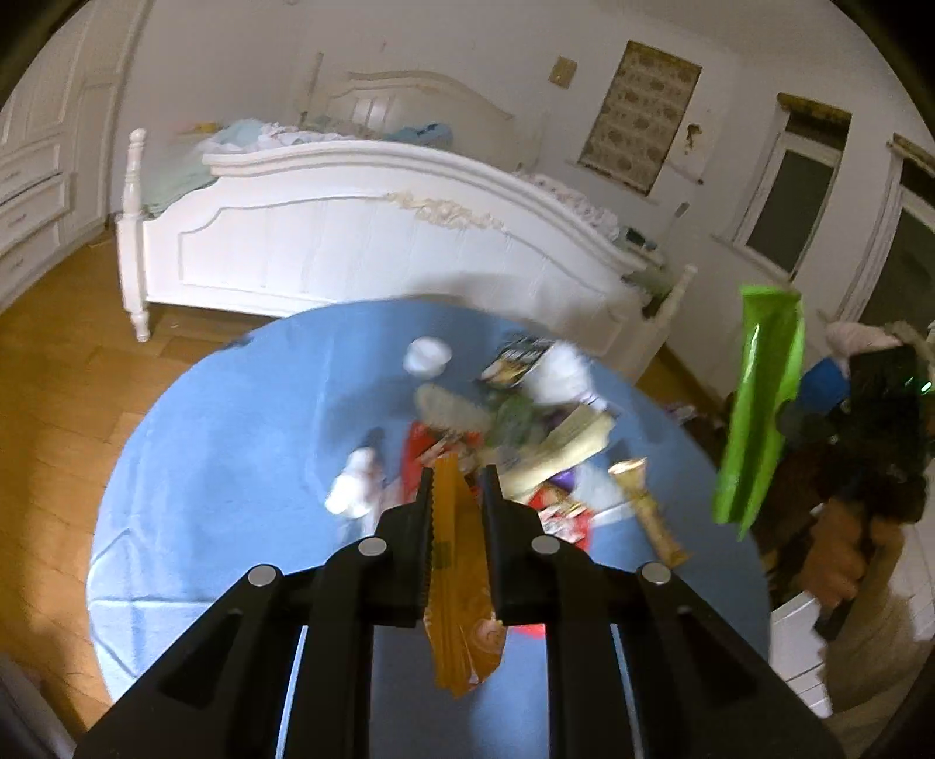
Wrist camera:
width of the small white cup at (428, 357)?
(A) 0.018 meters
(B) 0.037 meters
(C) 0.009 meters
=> (B) 0.037 meters
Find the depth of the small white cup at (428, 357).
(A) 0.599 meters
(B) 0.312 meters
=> (B) 0.312 meters
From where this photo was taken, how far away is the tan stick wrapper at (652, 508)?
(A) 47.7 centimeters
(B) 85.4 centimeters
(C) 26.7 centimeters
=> (C) 26.7 centimeters
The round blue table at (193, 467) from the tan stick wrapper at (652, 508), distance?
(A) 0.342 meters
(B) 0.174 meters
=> (A) 0.342 meters
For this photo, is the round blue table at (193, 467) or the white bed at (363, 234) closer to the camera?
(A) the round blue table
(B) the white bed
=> (A) the round blue table
